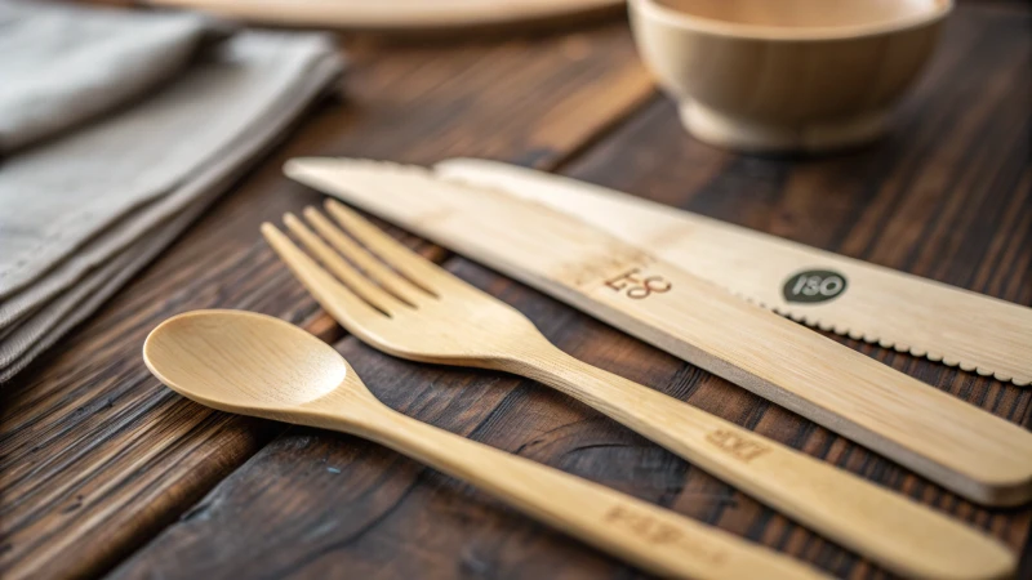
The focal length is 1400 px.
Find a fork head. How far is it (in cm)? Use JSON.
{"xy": [396, 293], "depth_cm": 31.6}
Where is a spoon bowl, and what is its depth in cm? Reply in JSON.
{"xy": [244, 362], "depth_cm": 29.0}
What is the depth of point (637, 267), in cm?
31.2
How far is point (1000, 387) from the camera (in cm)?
28.1
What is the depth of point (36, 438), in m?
0.29
